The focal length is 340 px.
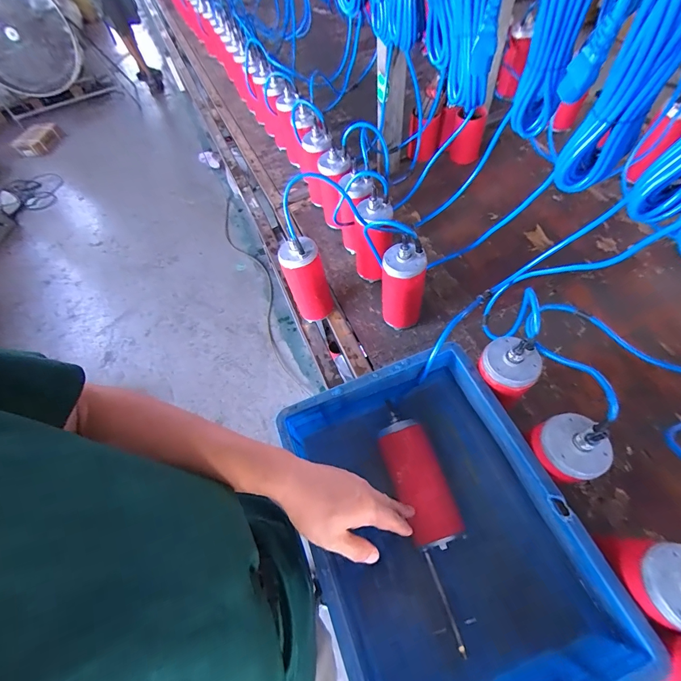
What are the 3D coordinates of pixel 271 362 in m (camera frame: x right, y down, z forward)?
(-0.321, 0.104, 1.590)

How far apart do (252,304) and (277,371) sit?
40.0 centimetres

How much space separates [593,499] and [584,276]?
1.425 feet

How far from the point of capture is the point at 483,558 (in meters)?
0.50

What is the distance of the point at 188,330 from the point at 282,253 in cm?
128.0

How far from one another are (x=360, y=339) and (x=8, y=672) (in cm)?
61.9

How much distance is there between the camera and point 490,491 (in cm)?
53.1

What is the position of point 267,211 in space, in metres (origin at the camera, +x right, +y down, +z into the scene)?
(-0.490, -0.867, 2.292)

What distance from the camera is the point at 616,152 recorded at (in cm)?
38.7

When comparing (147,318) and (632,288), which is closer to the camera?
(632,288)

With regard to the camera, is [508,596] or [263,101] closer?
[508,596]

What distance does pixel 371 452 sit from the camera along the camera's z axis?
57.2 centimetres

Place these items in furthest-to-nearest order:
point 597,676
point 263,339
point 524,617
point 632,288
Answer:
1. point 263,339
2. point 632,288
3. point 524,617
4. point 597,676

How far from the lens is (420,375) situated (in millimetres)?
532

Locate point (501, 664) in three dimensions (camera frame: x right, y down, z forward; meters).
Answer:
(0.200, 0.403, 0.425)

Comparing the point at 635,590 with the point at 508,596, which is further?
the point at 508,596

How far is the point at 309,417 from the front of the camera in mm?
516

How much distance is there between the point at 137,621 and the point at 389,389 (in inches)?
16.02

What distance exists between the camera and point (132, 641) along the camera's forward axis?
19.5 cm

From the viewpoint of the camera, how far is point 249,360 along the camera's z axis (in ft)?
5.23

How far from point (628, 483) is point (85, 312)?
7.608ft

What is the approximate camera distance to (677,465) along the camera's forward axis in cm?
53.6

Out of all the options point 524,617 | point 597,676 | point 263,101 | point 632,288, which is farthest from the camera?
point 263,101
